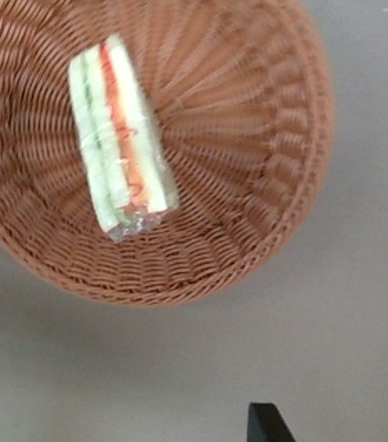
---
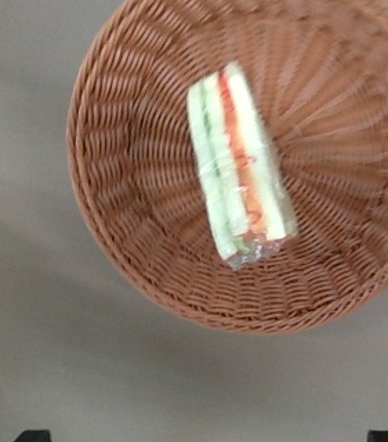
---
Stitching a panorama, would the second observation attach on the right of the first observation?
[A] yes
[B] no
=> B
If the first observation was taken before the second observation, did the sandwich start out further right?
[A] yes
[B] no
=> B
